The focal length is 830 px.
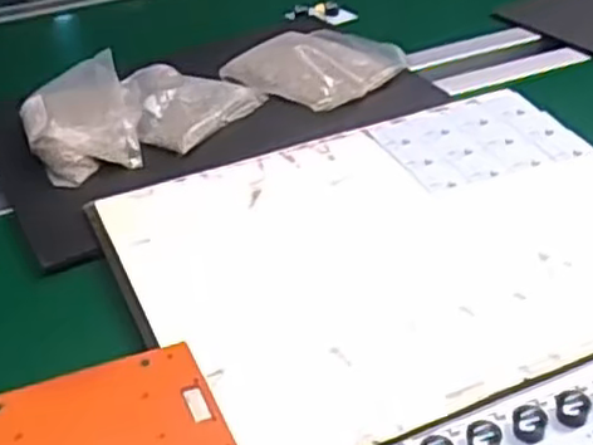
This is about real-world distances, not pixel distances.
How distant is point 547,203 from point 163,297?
352 mm

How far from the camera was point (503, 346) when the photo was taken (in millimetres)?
615

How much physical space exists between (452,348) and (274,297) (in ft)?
0.516

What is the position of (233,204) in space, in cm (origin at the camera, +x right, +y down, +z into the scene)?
(-6.0, -1.7, 78.4)

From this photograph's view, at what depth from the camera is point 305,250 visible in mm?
733

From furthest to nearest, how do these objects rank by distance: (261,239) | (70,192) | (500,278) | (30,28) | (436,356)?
(30,28) > (70,192) > (261,239) > (500,278) > (436,356)

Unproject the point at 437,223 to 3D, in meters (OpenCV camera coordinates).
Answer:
(0.128, 0.001, 0.746)

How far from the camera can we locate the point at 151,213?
76.4cm

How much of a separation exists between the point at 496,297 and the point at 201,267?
0.249 metres

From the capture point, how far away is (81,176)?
835mm

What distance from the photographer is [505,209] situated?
74.6 cm

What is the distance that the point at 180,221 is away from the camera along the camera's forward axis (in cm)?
75.8

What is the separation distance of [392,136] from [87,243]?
0.329 m

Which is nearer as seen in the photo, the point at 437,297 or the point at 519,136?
the point at 437,297

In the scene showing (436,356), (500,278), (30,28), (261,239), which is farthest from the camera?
(30,28)

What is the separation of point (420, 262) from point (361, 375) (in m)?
0.147

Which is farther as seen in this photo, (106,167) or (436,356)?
(106,167)

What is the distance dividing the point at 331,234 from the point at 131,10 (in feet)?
2.526

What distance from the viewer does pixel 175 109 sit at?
0.913m

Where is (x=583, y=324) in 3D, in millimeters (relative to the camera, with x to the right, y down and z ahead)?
(220, 78, 632)

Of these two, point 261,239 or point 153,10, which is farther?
point 153,10

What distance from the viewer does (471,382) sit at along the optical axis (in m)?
0.589

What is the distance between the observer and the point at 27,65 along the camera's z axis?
1.349 meters
